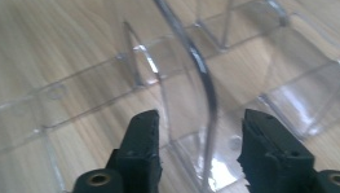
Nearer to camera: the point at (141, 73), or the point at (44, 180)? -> the point at (44, 180)
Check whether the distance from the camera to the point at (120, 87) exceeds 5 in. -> yes
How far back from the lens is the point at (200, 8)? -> 11.1 in
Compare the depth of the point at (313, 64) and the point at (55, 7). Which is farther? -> the point at (55, 7)
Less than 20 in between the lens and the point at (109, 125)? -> yes
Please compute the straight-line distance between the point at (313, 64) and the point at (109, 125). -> 6.9 in
